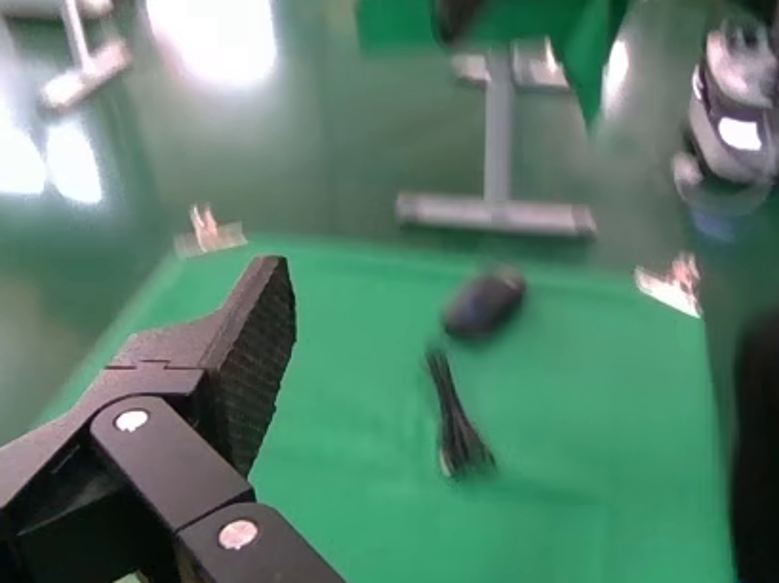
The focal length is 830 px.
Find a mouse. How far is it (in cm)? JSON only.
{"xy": [482, 301], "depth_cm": 78.1}
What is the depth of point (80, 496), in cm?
9.8
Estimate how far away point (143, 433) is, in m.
0.101
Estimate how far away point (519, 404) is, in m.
0.715
